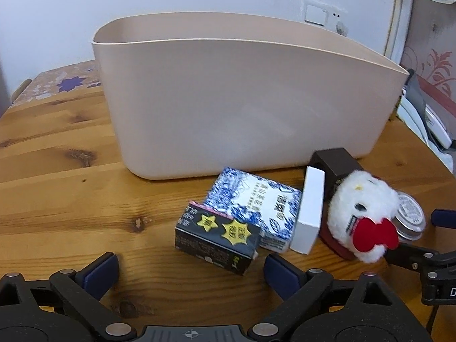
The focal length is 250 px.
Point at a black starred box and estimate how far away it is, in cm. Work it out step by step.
Pixel: (217, 242)
Endpoints: (177, 221), (257, 254)
Size in the image = √((257 − 177)² + (254 − 221)²) = 87 px
Physical size ≈ 5.2 cm
Depth = focal length × physical size ÷ size in the image = 250 × 5.2 ÷ 87 = 14.9 cm
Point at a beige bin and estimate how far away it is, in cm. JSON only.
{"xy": [240, 109], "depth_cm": 15.6}
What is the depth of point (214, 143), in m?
0.178
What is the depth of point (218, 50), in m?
0.121
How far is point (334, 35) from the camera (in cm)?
25.0
